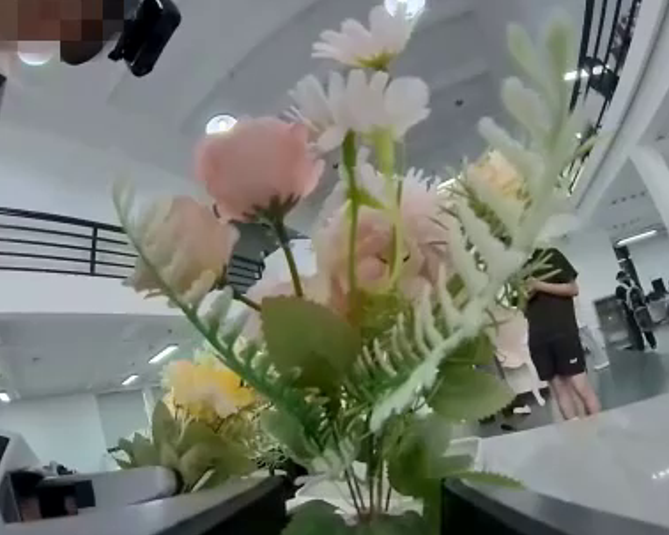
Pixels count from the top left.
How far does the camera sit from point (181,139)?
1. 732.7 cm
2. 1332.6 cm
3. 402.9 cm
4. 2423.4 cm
3

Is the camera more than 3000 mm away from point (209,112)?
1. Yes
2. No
1

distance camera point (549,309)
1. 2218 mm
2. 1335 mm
2

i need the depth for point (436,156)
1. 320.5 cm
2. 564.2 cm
2

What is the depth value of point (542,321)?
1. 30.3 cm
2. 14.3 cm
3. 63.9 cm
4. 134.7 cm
4

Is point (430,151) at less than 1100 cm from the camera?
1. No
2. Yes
2

